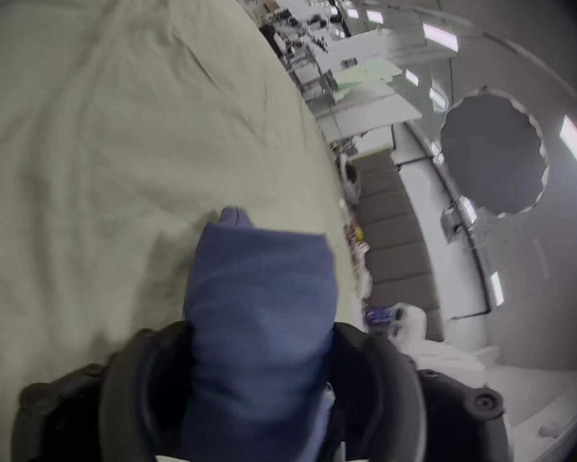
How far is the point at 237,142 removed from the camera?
176 millimetres

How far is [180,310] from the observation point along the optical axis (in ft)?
0.28

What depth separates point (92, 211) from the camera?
57 millimetres

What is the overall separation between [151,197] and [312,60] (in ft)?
14.68

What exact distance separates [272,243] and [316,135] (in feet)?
2.35

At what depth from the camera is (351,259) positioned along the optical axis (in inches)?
27.05

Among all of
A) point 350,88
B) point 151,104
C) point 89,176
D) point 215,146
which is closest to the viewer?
point 89,176

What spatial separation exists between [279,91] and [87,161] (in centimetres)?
44.1

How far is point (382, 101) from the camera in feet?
9.44

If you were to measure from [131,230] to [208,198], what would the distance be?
0.06m

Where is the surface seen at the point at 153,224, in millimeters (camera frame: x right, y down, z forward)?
(-63, -3, 85)

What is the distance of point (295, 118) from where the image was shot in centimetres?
45.9

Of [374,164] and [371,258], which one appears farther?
[374,164]

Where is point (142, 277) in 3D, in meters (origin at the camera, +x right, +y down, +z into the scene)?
(-0.062, 0.020, 0.073)

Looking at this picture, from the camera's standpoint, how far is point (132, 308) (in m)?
0.07

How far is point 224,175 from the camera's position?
0.15 meters

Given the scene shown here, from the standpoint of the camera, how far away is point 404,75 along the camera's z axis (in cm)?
488.7

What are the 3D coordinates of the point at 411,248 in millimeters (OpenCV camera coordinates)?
(591, 80, 909)

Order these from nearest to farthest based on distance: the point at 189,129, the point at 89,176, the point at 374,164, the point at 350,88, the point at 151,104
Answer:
the point at 89,176 < the point at 151,104 < the point at 189,129 < the point at 374,164 < the point at 350,88

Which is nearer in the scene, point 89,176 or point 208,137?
point 89,176

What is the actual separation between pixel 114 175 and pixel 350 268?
0.64 m

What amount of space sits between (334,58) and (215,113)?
626.6 cm

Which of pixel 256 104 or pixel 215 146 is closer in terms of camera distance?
pixel 215 146
